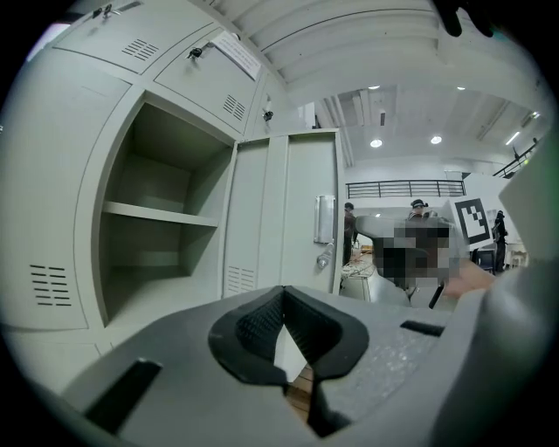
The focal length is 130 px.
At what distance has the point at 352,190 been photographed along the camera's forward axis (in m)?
6.11

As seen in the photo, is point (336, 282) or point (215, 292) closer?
point (336, 282)

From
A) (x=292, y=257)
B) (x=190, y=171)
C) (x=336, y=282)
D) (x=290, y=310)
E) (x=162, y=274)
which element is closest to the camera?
(x=290, y=310)

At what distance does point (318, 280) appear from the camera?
0.24 metres

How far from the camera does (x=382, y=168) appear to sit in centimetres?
515.2

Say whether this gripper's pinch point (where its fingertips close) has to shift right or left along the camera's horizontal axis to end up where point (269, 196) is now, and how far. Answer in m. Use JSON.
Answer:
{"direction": "left", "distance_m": 0.031}

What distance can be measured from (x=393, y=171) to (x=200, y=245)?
7.44 m

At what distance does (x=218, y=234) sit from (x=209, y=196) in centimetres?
14.5

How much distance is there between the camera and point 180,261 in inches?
19.34

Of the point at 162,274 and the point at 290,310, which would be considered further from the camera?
the point at 162,274

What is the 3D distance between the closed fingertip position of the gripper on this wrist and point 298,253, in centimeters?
14.9

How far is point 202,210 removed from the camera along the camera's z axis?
41.1 cm

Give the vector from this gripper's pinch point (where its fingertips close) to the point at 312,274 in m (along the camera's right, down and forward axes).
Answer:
(0.054, 0.049, 0.135)

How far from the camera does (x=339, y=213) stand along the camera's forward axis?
9.20 inches

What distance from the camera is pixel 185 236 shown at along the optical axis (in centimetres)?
47.6

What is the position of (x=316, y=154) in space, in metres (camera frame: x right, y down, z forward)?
(0.080, -0.149, 0.267)

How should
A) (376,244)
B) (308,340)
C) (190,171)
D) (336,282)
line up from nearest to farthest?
(308,340) → (376,244) → (336,282) → (190,171)

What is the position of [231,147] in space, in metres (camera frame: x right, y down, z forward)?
(-0.135, -0.210, 0.327)

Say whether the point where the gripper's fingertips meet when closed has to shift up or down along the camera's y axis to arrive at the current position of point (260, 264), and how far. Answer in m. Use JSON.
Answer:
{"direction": "down", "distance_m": 0.035}

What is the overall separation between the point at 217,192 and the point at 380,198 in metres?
6.81

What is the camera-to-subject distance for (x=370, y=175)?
17.995ft

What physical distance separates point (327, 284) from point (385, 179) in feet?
23.23

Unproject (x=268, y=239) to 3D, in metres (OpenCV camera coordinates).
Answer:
(-0.024, 0.035, 0.268)

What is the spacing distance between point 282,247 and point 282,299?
16.6 cm

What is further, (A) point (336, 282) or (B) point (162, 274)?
(B) point (162, 274)

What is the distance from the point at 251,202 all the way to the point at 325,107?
4.87 meters

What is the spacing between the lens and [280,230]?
263 mm
